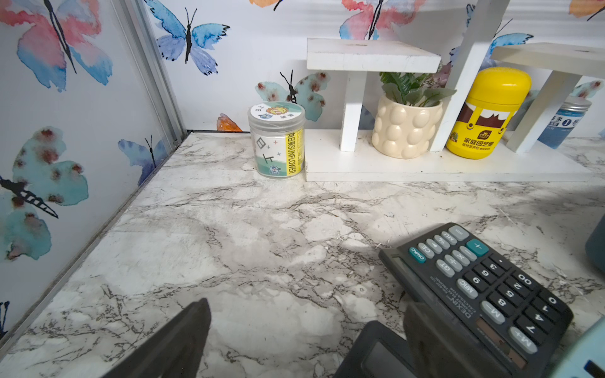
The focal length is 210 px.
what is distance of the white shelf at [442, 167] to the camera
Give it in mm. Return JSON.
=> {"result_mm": 341}
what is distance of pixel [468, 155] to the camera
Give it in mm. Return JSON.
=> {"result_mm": 355}
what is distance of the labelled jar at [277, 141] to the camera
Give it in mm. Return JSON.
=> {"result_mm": 295}
